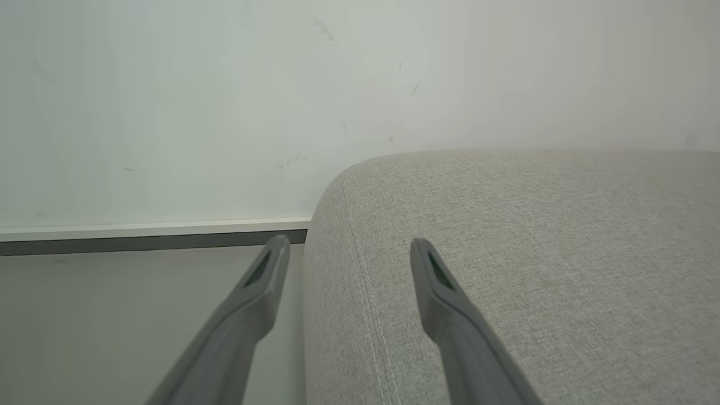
depth to the baseboard near (x=127, y=233) (cm): 59.4
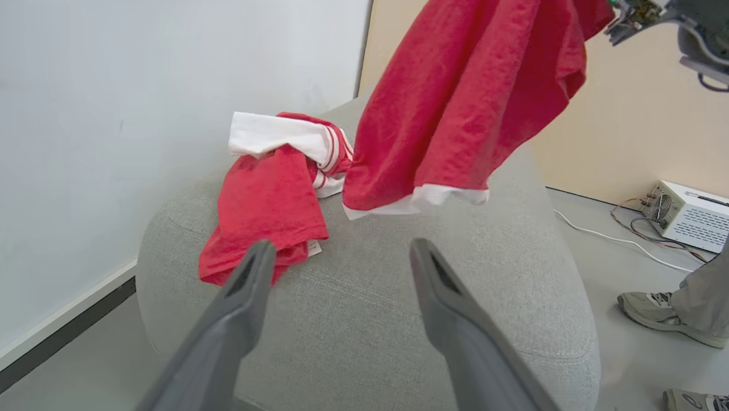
depth to pixel (x=456, y=9) (cm): 23.8
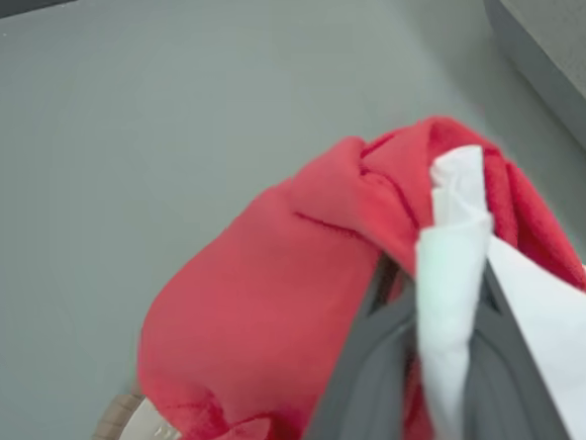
depth to pixel (x=236, y=26) (cm): 57.4
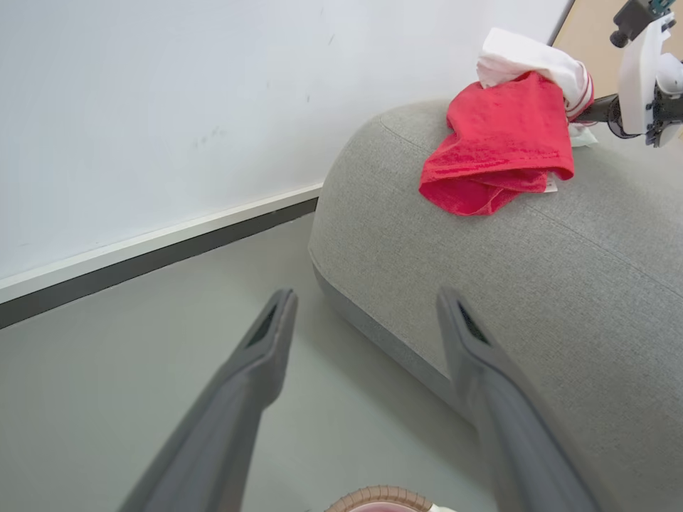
depth to the seat near (x=613, y=285) (cm): 28.5
